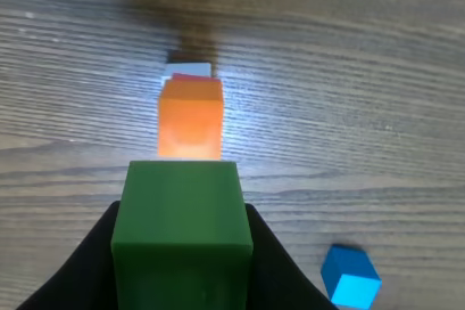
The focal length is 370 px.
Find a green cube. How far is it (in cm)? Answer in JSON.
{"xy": [180, 241], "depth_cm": 7.6}
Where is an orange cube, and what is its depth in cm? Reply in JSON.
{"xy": [190, 98], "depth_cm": 16.0}
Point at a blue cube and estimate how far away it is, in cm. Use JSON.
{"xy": [353, 280], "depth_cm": 23.5}
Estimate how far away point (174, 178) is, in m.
0.09
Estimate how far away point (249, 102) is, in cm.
22.4
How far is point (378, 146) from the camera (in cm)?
22.9
